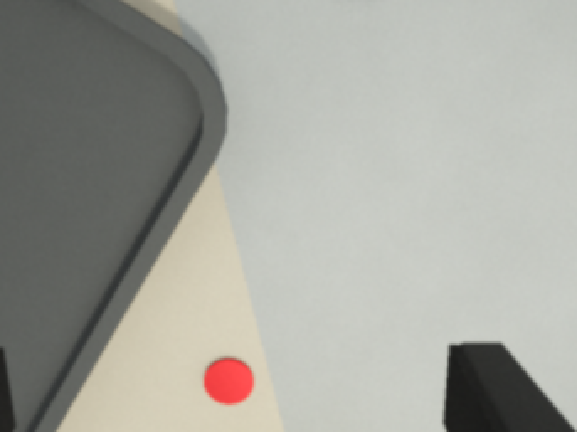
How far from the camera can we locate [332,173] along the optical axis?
0.691 ft

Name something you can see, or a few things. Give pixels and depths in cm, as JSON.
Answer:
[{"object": "coin", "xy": [229, 380], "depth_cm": 23.0}]

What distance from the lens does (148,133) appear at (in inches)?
8.05

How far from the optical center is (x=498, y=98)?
0.667ft

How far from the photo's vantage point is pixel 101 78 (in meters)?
0.200

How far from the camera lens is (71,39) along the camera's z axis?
19.7 cm

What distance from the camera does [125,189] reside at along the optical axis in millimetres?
210

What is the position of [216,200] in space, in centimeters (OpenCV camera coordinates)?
(-2.6, -0.5, 21.3)

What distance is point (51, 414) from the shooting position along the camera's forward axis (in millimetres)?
223

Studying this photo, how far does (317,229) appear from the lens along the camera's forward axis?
21.6 cm
